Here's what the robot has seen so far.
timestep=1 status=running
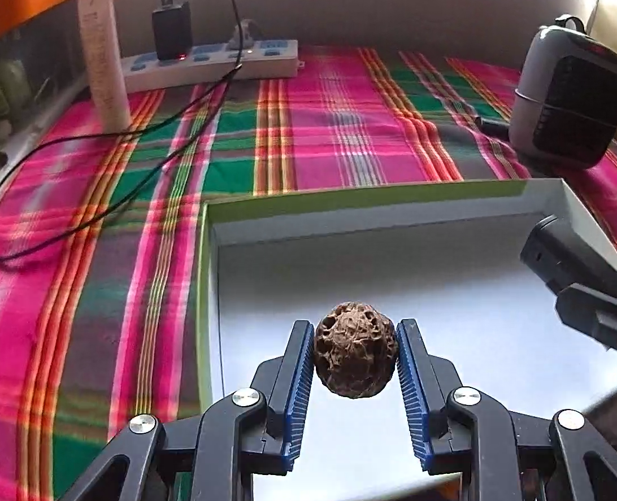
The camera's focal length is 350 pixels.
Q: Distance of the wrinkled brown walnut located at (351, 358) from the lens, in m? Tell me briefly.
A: Close to 0.101 m.
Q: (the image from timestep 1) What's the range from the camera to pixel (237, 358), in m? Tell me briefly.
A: 0.158 m or so.
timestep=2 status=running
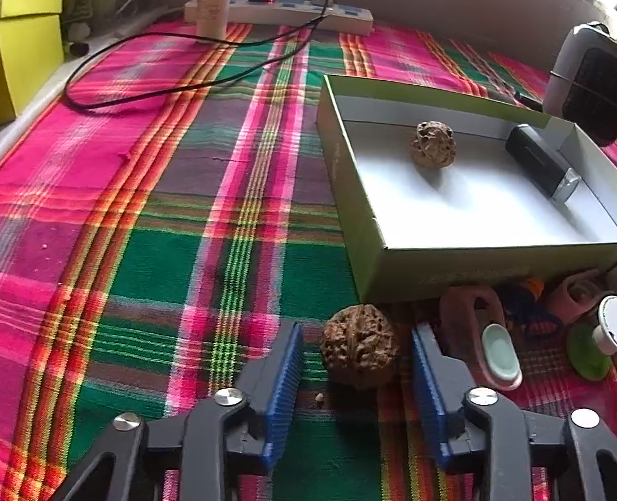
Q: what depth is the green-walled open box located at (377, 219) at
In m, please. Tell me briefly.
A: Roughly 0.120 m from the viewpoint.
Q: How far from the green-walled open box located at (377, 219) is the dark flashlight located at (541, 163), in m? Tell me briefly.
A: Just about 0.176 m.
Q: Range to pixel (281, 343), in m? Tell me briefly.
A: About 0.110 m.
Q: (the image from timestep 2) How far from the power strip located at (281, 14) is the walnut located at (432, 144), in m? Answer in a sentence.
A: They're about 0.320 m apart.
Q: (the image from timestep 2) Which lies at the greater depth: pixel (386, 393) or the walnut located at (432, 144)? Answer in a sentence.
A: That's the walnut located at (432, 144).
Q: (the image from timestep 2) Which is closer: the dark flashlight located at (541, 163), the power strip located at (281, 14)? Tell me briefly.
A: The dark flashlight, I think.
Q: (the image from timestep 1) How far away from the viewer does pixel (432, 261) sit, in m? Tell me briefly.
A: Looks like 0.195 m.
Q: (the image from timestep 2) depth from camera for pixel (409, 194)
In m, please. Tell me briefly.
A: 0.188 m, roughly.
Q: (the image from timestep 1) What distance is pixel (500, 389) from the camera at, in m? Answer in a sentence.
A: I'd estimate 0.145 m.
